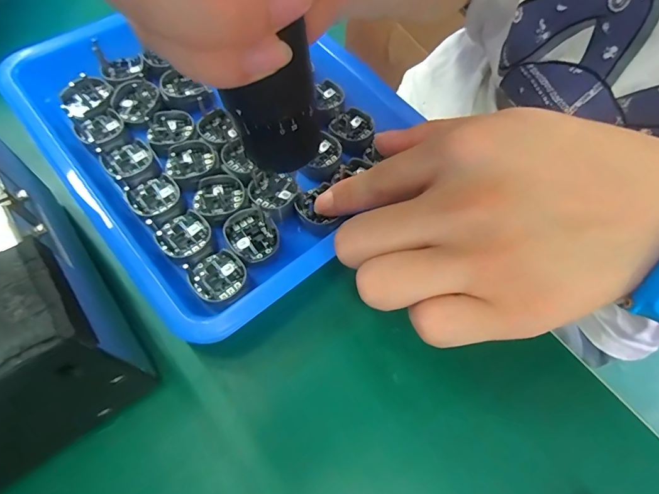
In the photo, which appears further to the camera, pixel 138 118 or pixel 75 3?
pixel 75 3

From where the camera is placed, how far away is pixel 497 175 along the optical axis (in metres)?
0.137

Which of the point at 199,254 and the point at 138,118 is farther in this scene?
the point at 138,118

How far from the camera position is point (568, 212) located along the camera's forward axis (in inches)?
5.09

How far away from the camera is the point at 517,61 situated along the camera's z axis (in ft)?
0.874

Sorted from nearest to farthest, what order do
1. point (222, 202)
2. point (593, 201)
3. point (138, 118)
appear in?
point (593, 201)
point (222, 202)
point (138, 118)

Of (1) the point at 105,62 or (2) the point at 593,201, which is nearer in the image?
(2) the point at 593,201

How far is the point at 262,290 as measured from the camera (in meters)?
0.184

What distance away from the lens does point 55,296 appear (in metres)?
0.122

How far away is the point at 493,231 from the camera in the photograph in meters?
0.133

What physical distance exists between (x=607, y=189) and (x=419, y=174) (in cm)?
6.6

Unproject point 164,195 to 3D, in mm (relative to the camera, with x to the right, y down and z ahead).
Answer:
(-87, -28, 221)

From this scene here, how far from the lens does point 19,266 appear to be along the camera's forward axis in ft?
0.414

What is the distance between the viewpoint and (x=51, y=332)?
11.6cm

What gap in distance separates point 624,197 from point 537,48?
6.62 inches

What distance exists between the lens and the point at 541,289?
0.132 m

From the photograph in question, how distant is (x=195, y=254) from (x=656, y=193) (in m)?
0.191

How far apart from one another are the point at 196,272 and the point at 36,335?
3.50 inches

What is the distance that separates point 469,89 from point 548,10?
0.389 ft

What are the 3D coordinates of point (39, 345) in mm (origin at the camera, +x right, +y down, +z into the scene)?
(-77, 26, 114)

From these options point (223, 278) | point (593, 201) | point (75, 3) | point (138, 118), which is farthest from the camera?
point (75, 3)

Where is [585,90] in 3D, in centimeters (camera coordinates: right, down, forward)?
(16.0, -9.8, 23.9)

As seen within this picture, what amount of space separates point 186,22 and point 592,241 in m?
0.137
